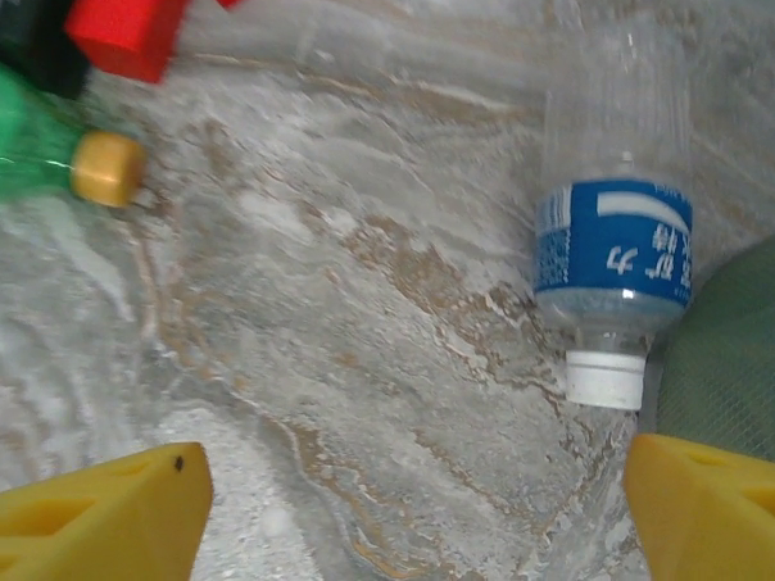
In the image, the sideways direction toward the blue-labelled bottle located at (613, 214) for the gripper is right.
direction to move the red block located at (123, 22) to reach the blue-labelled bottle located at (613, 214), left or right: right
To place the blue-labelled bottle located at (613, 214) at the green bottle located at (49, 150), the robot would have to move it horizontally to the left in the image.
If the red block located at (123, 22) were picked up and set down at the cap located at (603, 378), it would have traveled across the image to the right.
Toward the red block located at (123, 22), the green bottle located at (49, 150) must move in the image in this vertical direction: up.
